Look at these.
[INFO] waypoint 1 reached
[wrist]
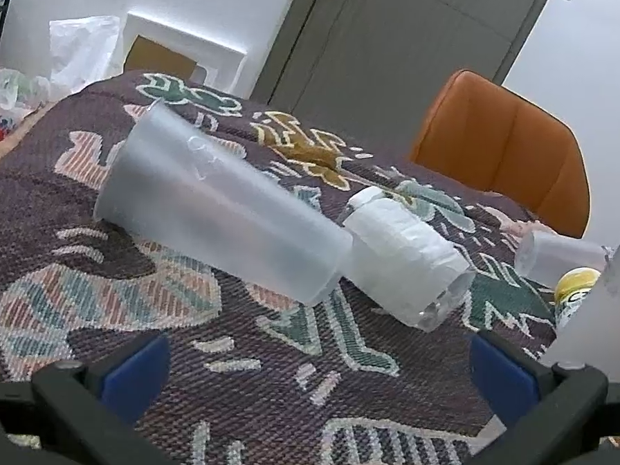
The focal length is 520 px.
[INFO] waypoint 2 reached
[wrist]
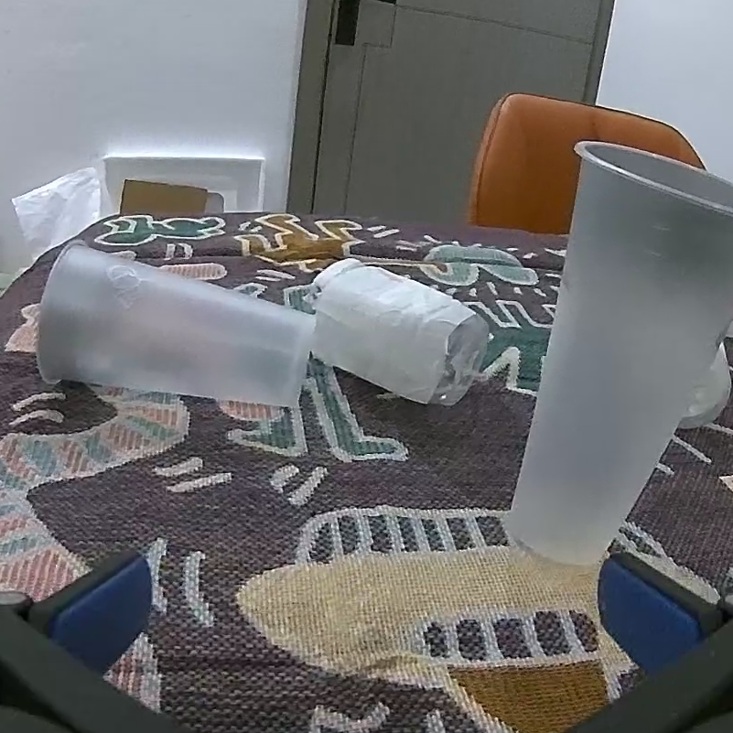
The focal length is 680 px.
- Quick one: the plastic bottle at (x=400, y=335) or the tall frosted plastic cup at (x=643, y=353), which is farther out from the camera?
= plastic bottle
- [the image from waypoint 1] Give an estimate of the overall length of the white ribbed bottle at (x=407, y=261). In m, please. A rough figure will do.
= 0.10
